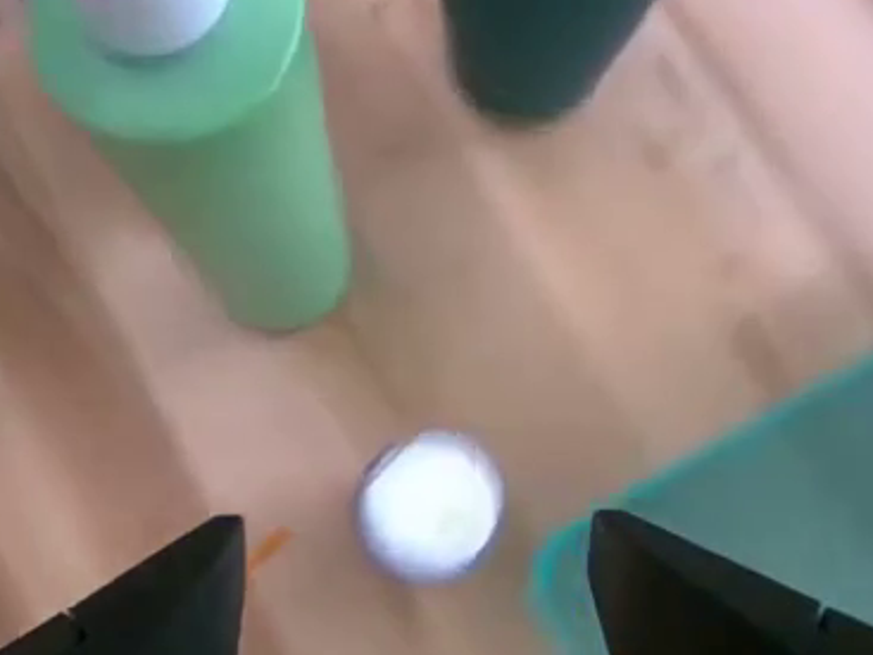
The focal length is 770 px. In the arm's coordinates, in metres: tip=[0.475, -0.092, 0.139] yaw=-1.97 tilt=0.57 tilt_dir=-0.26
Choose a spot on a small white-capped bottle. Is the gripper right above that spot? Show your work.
Small white-capped bottle: at (429, 503)
Spot straight below the gripper: (430, 544)
Gap right in the picture ~ 0.000 m
Gap up in the picture ~ 0.008 m
Picture right, in the arm's axes = (cos(yaw), sin(yaw)) = (cos(-1.97), sin(-1.97)) = (-0.389, -0.921)
Picture up, in the arm's axes = (-sin(yaw), cos(yaw)) = (0.921, -0.389)
Move = gap right * picture right + gap up * picture up = 0.000 * (-0.389, -0.921) + 0.008 * (0.921, -0.389) = (0.007, -0.003) m
Target = tip + move = (0.475, -0.092) + (0.007, -0.003) = (0.482, -0.095) m
Distance to move = sqrt(0.007**2 + (-0.003)**2) = 0.008 m
Lined up (within 0.02 m)? 0.008 < 0.02, so yes
